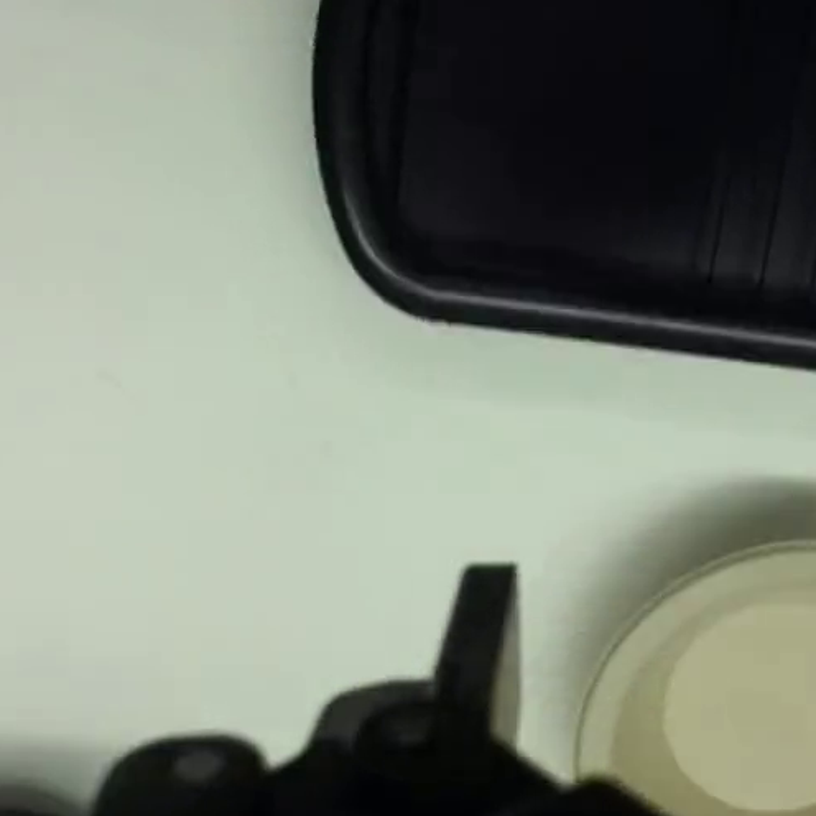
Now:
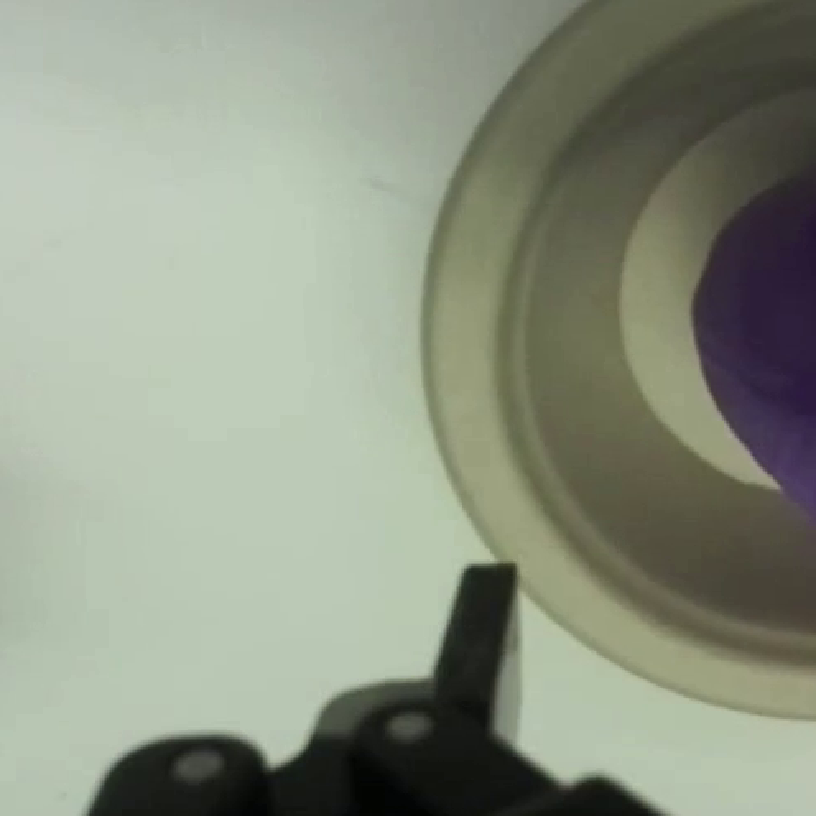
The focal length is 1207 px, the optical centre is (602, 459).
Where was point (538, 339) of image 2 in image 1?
[628, 749]
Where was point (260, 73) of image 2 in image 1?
hidden
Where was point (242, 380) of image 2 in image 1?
hidden
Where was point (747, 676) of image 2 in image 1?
out of view
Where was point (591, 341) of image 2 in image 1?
[652, 744]
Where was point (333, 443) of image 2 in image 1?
hidden
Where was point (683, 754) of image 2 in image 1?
out of view
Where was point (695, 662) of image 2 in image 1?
out of view
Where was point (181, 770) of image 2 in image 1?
on the gripper
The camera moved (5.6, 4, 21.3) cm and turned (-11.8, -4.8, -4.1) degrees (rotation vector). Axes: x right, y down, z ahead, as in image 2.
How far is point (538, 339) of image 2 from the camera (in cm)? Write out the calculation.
Match in image 1: (628, 749)
Lens distortion: small
With the camera's turn undone = (628, 749) rotated by (11.8, 4.8, 4.1) degrees = (716, 501)
Shift in x = 716 - 538 = 178 px
Pixels from centre = 716 - 602 = 114 px
Depth = (focal length × move right - pixels from centre × move ahead) / shift = (1207 × 5.6 - 114 × 21.3) / 178 = (6759.2 - 2428.2) / 178 = 4331 / 178 = 24.3 cm
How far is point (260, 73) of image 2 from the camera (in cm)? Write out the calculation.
Match in image 1: hidden, so can't triangulate
Estimated depth ≈ 23.5 cm
